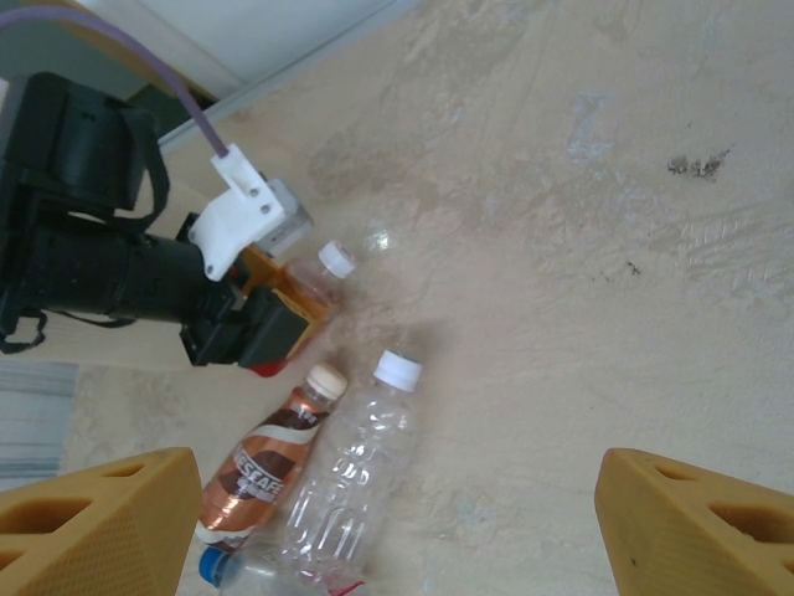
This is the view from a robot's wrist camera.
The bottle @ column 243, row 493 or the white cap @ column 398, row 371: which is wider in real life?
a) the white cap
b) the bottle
b
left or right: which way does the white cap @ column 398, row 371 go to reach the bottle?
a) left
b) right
a
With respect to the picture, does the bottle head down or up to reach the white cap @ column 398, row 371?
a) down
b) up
b
